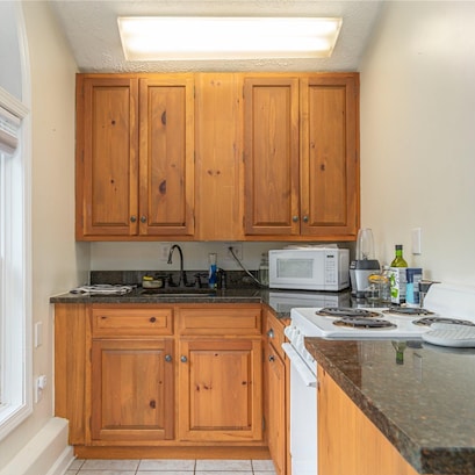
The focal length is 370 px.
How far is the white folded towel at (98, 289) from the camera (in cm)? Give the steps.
Edge pixels: (70, 290), (133, 289)
Real size ≈ 38.8 cm
Size in the image = √((133 − 70)² + (290 − 289)²) = 63 px
Distance = focal length × real size ÷ size in the image = 370 × 38.8 ÷ 63 = 227.9 cm
